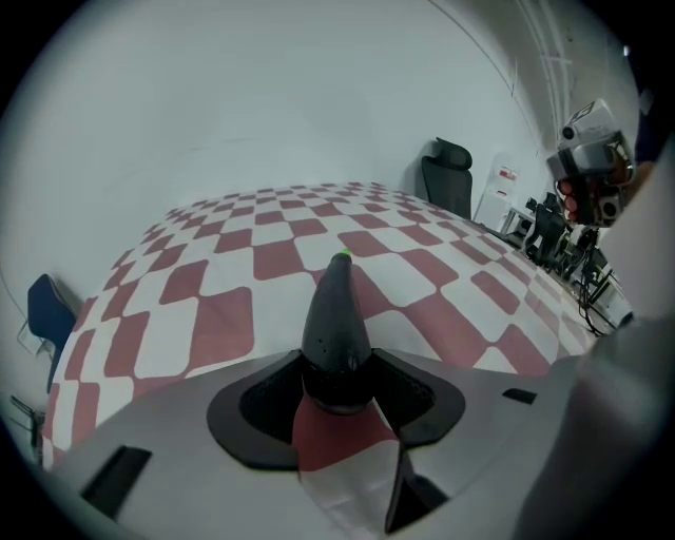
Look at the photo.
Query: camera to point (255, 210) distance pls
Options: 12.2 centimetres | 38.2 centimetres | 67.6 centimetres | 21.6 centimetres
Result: 38.2 centimetres
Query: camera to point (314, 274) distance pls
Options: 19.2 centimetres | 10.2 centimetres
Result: 19.2 centimetres
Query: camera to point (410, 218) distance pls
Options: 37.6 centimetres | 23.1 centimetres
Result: 37.6 centimetres
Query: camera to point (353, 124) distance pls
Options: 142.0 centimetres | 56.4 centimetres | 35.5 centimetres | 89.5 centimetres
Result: 56.4 centimetres
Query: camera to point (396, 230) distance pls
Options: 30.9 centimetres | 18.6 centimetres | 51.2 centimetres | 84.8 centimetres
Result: 30.9 centimetres
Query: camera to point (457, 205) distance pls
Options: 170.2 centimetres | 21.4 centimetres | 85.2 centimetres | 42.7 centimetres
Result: 85.2 centimetres
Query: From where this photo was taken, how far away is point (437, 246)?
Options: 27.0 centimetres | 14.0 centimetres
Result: 27.0 centimetres
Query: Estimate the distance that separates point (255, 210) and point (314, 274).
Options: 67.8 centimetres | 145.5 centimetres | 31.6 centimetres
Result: 31.6 centimetres
